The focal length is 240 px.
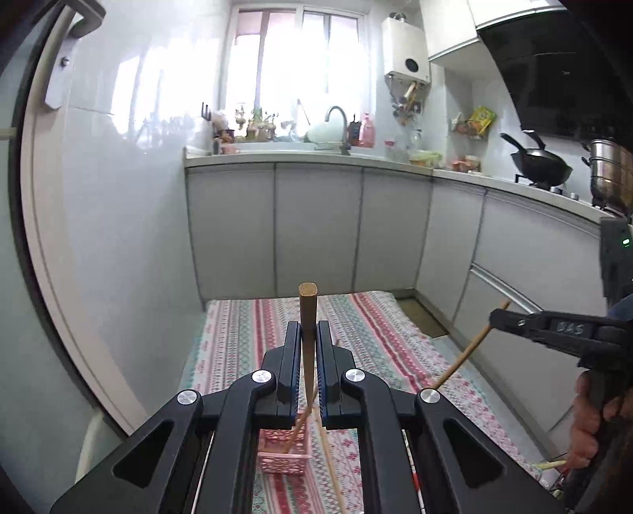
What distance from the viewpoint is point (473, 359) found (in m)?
0.87

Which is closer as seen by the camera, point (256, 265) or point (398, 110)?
point (256, 265)

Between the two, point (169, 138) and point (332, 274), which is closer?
point (169, 138)

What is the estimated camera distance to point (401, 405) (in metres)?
0.07

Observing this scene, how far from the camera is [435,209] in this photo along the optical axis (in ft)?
3.72

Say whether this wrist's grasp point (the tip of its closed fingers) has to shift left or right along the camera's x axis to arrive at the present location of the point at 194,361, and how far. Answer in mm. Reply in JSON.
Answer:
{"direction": "left", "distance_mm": 269}

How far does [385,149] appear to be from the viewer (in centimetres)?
154.6

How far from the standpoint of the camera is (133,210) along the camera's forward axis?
1.726 feet

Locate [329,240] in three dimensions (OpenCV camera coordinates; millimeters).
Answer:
(98, -127, 1167)

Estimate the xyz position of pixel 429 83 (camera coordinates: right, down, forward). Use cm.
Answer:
(88.1, -134.3, 122.9)

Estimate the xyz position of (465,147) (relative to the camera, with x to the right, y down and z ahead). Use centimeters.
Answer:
(109.8, -84.0, 129.2)

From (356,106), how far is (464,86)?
0.86 metres

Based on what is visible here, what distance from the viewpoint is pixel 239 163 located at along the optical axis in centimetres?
96.0

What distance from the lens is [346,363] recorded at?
8.8 cm

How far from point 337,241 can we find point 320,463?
3.250 feet

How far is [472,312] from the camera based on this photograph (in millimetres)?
890

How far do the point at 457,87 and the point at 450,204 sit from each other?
3.364 feet

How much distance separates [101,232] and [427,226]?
1.39 m

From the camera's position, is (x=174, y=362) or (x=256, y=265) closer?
(x=174, y=362)

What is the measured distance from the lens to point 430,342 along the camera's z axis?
58.8 cm

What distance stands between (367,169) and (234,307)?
84.5cm

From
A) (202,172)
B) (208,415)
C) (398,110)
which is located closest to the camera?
(208,415)

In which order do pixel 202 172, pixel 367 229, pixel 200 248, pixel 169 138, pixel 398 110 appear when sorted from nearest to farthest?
pixel 169 138
pixel 202 172
pixel 200 248
pixel 367 229
pixel 398 110

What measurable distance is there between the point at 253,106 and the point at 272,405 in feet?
6.08

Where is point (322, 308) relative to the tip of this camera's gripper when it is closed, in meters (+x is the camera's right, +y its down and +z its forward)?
(0.040, 0.094, 0.608)

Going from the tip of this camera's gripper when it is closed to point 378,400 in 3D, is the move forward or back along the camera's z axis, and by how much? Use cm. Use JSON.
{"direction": "back", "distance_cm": 6.4}

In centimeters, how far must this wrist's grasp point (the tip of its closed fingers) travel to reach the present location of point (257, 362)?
44.7
